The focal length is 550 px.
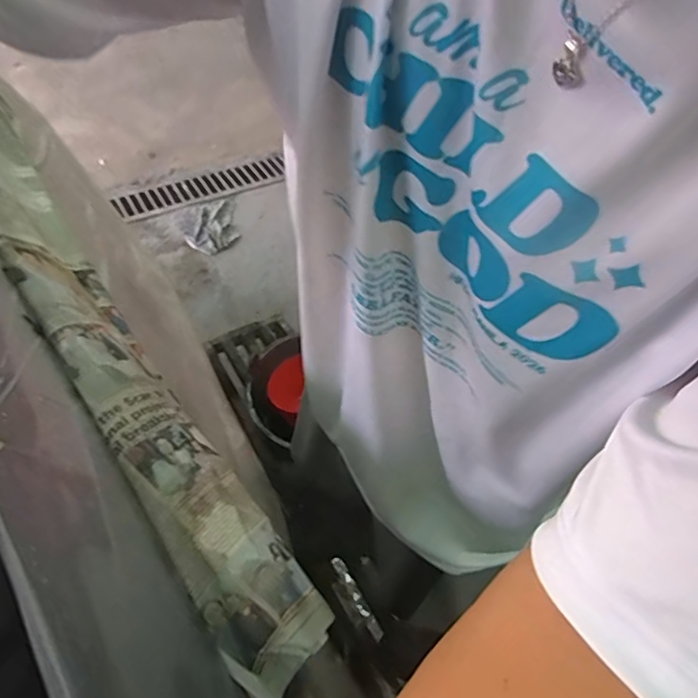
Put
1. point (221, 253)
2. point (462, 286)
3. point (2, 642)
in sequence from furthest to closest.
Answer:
1. point (221, 253)
2. point (2, 642)
3. point (462, 286)

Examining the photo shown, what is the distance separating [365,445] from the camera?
1.378 feet

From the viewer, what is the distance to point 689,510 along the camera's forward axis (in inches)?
6.36

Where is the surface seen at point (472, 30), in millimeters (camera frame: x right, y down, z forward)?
(41, -106, 184)

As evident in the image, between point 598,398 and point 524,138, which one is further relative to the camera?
point 598,398

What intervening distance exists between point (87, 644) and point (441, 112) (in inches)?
13.28

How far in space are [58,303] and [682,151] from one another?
534mm

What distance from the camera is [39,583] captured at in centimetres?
32.0

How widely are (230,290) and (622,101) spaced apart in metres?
2.35

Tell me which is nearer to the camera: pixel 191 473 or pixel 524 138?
pixel 524 138

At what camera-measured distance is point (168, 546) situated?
45.1cm

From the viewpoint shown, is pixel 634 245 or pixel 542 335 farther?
pixel 542 335

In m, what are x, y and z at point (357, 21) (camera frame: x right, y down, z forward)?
(0.003, -0.123, 0.207)

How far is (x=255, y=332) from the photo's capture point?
4.935 ft

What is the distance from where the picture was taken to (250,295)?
2.40 meters

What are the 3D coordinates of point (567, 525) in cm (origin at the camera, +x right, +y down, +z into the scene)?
(7.8, 6.3, 19.6)

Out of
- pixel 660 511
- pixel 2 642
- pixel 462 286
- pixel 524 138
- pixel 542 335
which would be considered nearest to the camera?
pixel 660 511

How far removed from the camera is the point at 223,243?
264.0 cm

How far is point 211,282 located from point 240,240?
310 millimetres

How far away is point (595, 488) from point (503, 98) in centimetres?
13.6

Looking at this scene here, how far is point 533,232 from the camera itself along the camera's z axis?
19.7 centimetres

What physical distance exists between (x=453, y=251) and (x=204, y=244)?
8.300 ft

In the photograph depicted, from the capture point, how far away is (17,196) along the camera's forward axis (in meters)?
0.68
